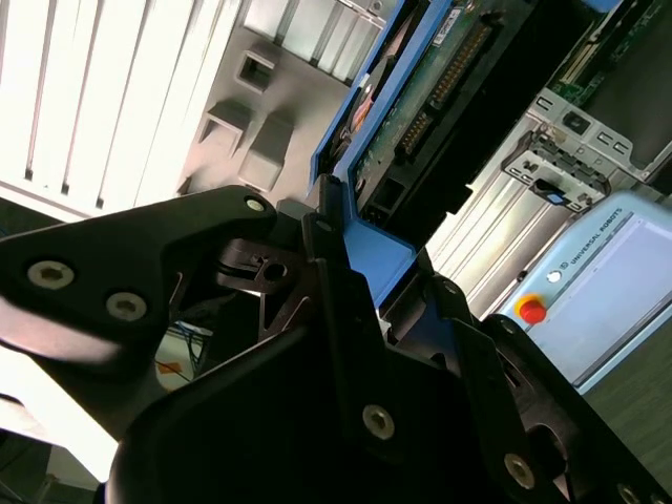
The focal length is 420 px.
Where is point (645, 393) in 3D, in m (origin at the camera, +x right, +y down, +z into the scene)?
(1.419, 0.658, 1.881)

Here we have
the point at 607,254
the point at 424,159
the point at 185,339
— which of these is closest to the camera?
the point at 424,159

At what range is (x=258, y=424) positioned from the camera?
0.064 meters

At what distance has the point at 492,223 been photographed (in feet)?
1.668

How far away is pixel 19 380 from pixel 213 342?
1.324m

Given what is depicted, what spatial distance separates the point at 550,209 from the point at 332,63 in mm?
309

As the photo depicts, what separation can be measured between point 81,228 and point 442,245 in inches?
18.99

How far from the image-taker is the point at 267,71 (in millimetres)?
392

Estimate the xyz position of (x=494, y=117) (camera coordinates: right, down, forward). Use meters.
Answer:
(0.045, -0.038, 0.117)

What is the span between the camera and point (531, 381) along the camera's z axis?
0.107m

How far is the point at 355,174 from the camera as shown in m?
0.160

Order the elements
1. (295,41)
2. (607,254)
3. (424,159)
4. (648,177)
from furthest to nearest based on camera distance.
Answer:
1. (607,254)
2. (295,41)
3. (648,177)
4. (424,159)

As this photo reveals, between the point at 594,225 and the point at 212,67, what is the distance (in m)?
0.444

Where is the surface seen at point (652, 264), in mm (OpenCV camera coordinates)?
(390, 18, 505)

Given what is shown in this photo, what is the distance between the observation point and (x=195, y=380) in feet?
0.222

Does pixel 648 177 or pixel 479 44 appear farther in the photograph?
pixel 648 177

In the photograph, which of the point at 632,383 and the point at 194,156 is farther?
the point at 632,383

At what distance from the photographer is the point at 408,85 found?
0.474 feet

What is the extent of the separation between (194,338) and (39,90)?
1.134m

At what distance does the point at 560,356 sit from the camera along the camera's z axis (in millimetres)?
582

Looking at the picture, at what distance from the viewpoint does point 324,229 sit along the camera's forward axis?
117 mm

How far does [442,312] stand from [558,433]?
39mm

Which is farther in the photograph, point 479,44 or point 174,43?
point 174,43
